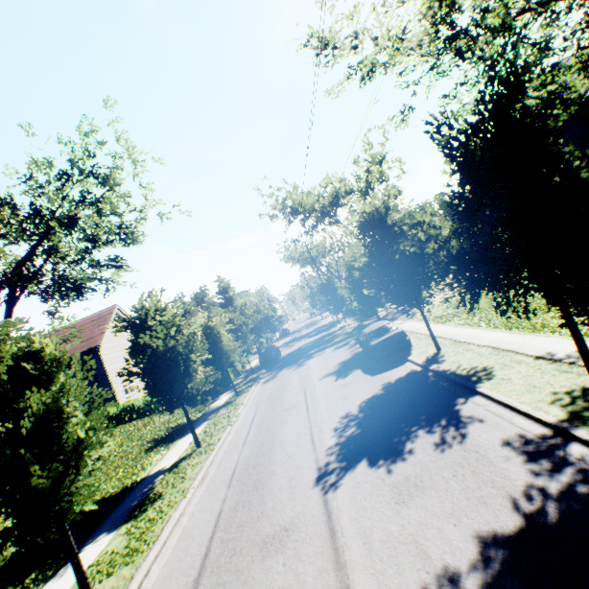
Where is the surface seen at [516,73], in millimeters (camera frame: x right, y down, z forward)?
(3901, -3889, 5450)

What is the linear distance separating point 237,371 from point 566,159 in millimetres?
30117

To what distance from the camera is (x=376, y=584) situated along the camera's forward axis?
4.26 metres

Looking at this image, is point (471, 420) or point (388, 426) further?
point (388, 426)

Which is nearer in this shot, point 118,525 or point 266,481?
point 266,481

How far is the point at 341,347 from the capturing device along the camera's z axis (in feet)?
77.5

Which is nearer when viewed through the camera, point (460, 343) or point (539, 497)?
point (539, 497)

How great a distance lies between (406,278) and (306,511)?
29.6 ft

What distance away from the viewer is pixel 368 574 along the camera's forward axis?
4.46 m

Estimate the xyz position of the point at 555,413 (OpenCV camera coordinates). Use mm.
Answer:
(5091, 2328, 6052)

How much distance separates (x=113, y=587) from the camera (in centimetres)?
636

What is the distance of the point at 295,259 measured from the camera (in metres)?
55.5

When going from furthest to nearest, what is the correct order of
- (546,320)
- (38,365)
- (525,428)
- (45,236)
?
(45,236), (546,320), (38,365), (525,428)

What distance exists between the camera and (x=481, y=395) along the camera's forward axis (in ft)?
26.7

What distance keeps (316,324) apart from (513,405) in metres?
53.6

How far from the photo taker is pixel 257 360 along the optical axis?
3941cm

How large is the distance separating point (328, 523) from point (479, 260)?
5.79 meters

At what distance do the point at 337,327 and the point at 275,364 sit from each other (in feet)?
40.1

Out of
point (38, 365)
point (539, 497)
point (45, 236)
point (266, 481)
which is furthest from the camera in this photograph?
point (45, 236)

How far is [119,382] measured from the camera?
30940mm

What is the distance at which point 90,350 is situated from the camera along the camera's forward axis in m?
29.8

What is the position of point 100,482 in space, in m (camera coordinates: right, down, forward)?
(-8.70, 8.39, 13.61)

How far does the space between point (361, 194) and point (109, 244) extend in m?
31.0
